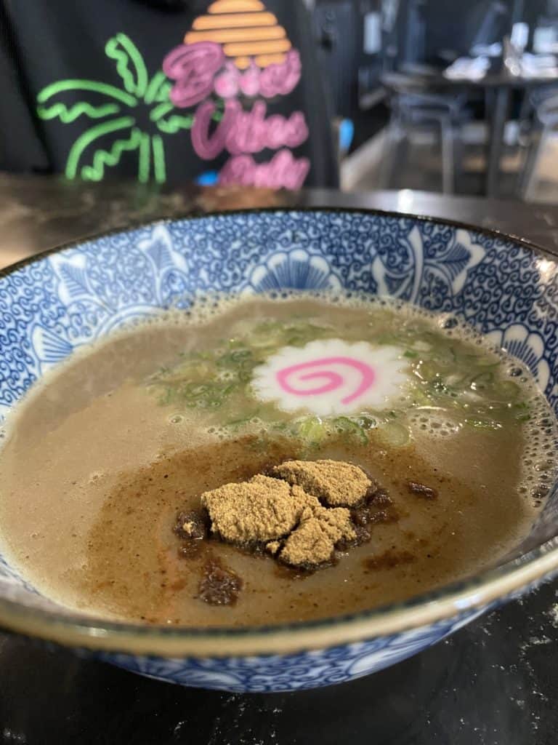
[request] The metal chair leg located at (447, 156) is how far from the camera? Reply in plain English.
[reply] About 15.4 feet from the camera.
